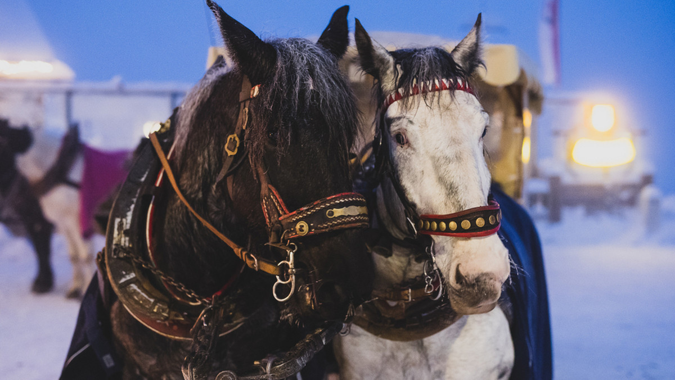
How long is it, the decorative brass ornament at (347, 211)? Reply in plain English. Answer: The longest measurement of the decorative brass ornament at (347, 211) is around 0.11m.
Let me know the depth of the decorative brass ornament at (347, 211). Reply in plain English. Answer: The estimated depth of the decorative brass ornament at (347, 211) from the camera is 1.20m.
